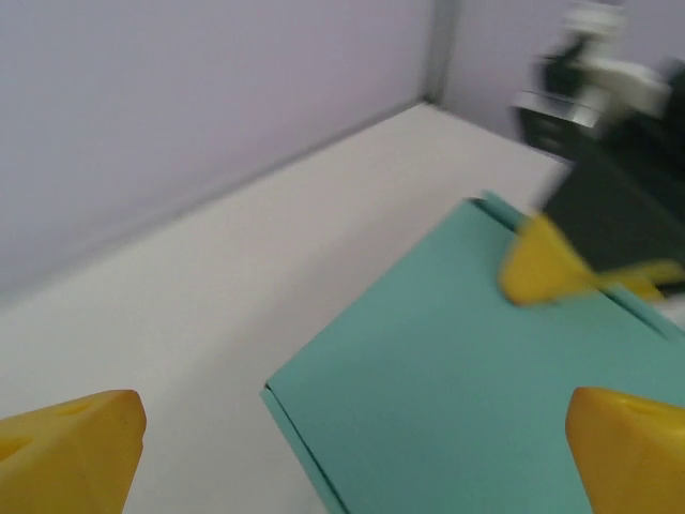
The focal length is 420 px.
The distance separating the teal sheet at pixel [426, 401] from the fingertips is 10.0 centimeters.
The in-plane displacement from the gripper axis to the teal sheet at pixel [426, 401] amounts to 3.5 centimeters to the right and 6.5 centimeters down.
